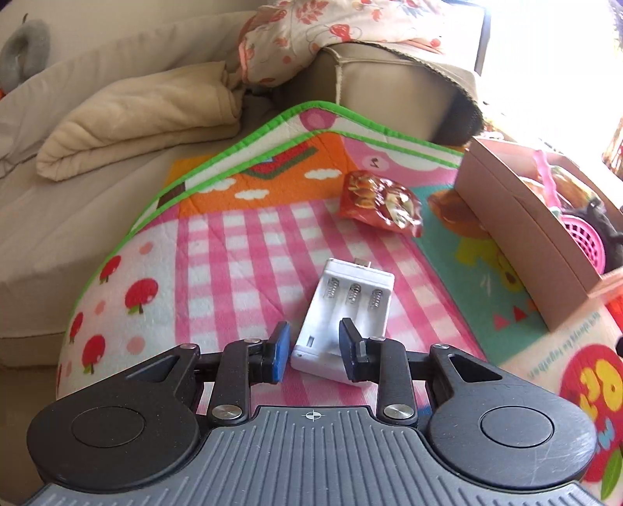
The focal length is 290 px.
What's the distance from my viewpoint to the white battery charger?
Roughly 16.3 cm.

What's the z-distance of the colourful play mat @ (241, 249) from the camera?
Roughly 22.2 cm.

farther from camera: the folded beige blanket @ (148, 113) than the spot at (453, 286)? Answer yes or no.
Yes.

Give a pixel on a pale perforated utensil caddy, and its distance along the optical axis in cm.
No pale perforated utensil caddy in view, so I can't say.

